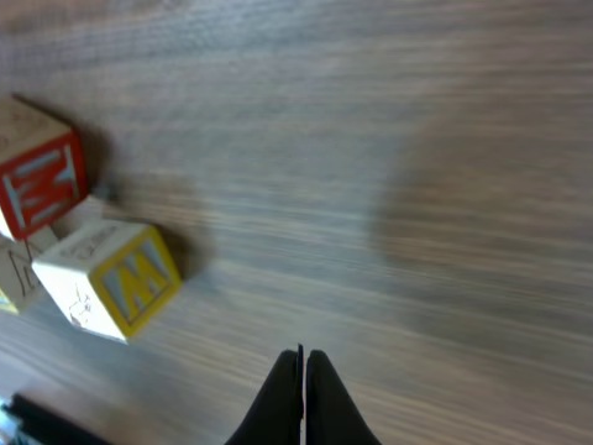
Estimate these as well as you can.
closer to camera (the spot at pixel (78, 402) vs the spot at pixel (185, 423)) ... The spot at pixel (185, 423).
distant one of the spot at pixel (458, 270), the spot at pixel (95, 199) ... The spot at pixel (95, 199).
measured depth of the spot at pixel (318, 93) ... 3.4in.
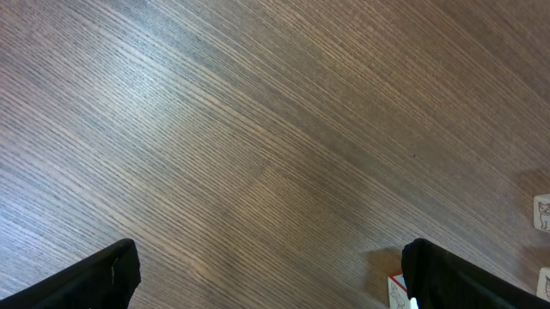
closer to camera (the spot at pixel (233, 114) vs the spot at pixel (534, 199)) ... The spot at pixel (233, 114).
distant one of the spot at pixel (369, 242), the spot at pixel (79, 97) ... The spot at pixel (369, 242).
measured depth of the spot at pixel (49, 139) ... 7.2in.
